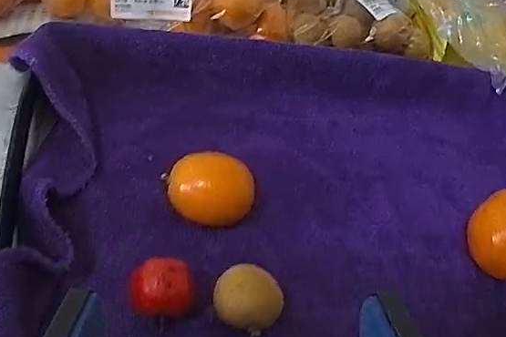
Knock the small red fruit @ [161, 286] into the brown-green fruit @ [248, 295]: which way does the brown-green fruit @ [248, 295] go on camera, right or left?

right

If this photo were rotated a quarter turn counterclockwise, would the small red fruit @ [161, 286] end up below or above the brown-green fruit @ [248, 295]?

below

